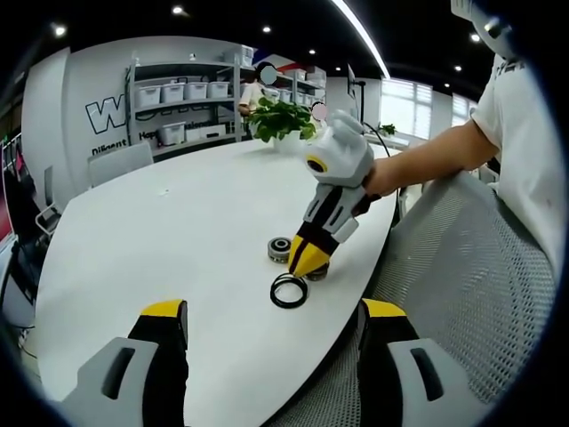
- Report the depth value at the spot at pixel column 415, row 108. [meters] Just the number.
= 3.65
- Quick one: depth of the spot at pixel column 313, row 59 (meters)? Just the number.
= 3.65
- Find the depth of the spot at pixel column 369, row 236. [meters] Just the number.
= 0.33
